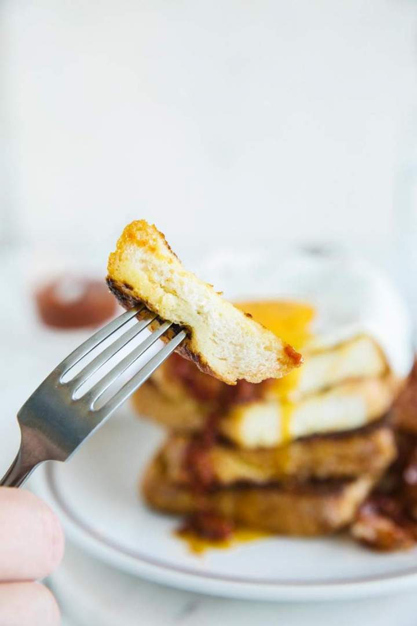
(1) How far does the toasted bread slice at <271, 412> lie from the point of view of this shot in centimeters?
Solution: 49.4 cm
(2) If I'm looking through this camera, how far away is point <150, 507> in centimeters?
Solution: 50.9 cm
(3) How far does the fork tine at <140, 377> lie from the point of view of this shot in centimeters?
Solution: 31.3 cm
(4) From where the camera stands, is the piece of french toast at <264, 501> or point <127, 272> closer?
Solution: point <127, 272>
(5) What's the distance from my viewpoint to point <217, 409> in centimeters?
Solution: 50.1 cm
